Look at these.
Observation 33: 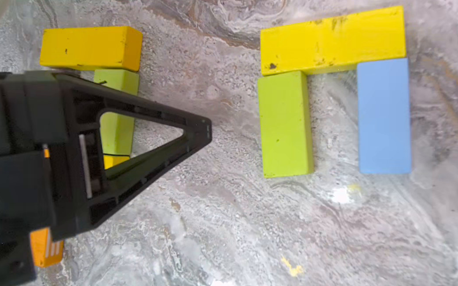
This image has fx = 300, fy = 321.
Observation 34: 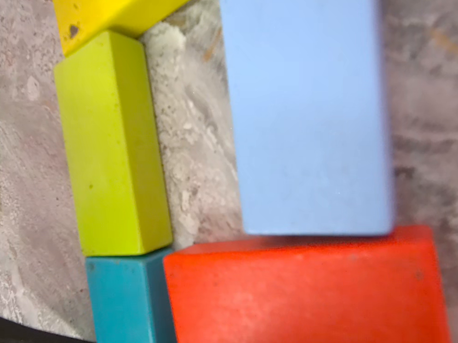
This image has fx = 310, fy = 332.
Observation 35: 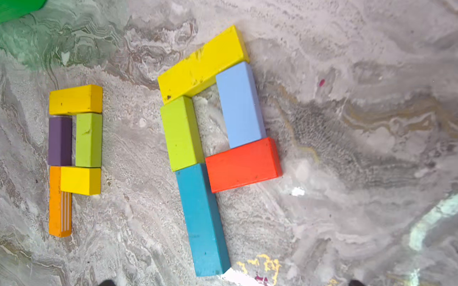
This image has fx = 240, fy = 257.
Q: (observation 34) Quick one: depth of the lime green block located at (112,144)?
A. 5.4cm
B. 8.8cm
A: B. 8.8cm
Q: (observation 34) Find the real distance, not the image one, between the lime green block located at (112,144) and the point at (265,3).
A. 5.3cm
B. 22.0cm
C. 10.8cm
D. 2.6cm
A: A. 5.3cm
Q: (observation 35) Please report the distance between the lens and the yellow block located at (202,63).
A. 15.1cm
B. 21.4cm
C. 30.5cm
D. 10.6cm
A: B. 21.4cm
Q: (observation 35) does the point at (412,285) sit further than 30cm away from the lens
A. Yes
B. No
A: B. No
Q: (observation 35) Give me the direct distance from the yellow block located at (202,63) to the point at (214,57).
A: 1.2cm
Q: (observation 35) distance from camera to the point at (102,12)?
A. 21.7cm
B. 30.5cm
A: B. 30.5cm
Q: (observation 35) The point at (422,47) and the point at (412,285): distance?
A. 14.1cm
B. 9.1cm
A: A. 14.1cm
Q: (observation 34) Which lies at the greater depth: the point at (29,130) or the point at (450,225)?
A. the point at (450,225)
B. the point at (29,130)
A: B. the point at (29,130)
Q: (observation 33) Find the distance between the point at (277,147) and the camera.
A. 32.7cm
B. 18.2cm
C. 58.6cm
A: B. 18.2cm
